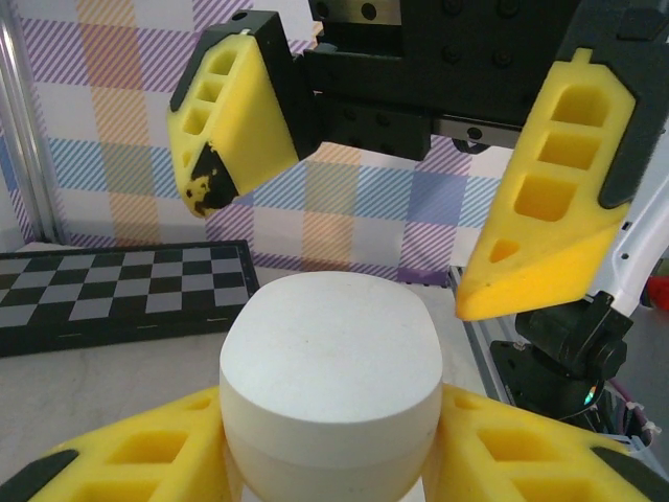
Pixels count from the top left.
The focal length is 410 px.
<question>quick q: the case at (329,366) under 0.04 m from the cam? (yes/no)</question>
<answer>No</answer>
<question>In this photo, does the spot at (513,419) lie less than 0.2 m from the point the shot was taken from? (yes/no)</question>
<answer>Yes</answer>
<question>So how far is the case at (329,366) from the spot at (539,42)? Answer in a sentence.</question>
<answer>The distance is about 0.111 m.</answer>
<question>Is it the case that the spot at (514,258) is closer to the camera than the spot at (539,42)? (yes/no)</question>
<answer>Yes</answer>
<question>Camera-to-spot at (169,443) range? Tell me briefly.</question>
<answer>Roughly 0.067 m.</answer>
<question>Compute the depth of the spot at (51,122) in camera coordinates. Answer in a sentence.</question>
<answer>I'd estimate 0.677 m.</answer>
